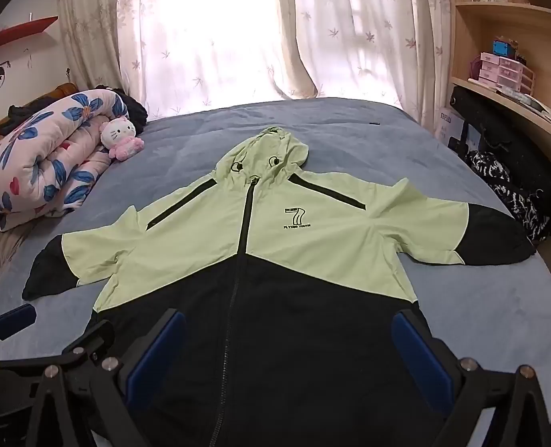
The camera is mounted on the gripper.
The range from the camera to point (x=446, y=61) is 85 centimeters.
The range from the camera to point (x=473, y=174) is 56 centimeters.
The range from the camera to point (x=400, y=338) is 9 centimeters.
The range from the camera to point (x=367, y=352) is 25 centimeters.
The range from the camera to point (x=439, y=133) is 111 centimeters.
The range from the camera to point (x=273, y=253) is 40 centimeters.
